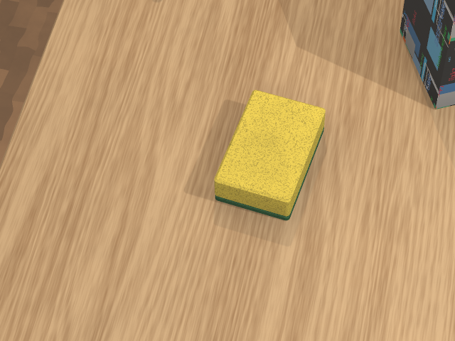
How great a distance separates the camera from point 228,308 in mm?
968

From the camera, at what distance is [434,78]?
105.8cm

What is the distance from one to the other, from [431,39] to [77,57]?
1.071ft

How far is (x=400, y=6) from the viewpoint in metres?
1.147

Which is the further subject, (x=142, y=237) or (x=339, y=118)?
(x=339, y=118)

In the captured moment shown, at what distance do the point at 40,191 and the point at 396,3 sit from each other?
0.387 m

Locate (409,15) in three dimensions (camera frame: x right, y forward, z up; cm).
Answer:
(16.5, 108.7, 14.1)

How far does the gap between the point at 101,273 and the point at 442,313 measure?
0.279m

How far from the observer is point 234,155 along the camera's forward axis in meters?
1.014

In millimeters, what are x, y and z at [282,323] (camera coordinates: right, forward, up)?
(44, 960, -123)

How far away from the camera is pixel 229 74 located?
1.104 metres

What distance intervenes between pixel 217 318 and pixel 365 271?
0.128 meters

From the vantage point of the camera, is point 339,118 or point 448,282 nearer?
point 448,282

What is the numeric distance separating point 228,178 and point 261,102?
0.085 m

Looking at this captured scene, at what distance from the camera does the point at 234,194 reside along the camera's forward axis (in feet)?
3.306

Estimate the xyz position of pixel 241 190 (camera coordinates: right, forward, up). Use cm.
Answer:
(1.2, 99.9, -1.7)

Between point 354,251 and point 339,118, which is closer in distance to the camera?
point 354,251

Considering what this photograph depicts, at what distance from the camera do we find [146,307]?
97.0 centimetres

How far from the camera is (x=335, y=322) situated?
96.0cm

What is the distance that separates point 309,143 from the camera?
1.020m

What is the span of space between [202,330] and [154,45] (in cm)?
30.1
